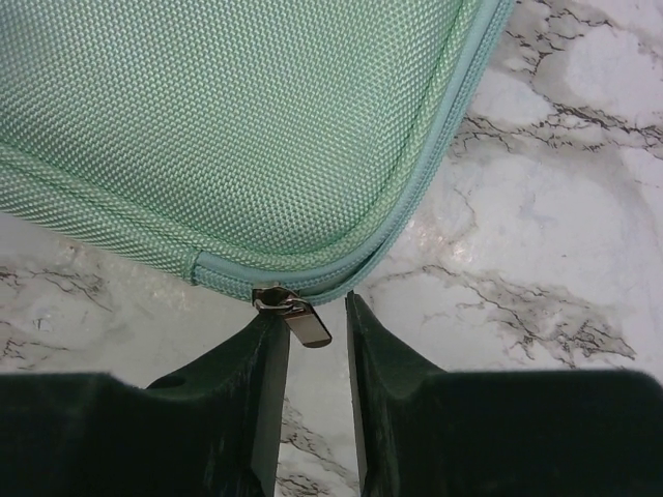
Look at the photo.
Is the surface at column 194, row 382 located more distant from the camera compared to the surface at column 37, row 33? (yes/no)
No.
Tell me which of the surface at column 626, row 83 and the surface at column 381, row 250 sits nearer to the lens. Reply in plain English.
The surface at column 381, row 250 is closer.
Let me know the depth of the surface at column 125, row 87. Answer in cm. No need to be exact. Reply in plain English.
I'd estimate 11 centimetres.
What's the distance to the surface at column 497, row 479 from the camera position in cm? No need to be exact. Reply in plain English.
3 centimetres from the camera.
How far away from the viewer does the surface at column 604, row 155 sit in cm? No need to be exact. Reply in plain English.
The camera is 22 centimetres from the surface at column 604, row 155.
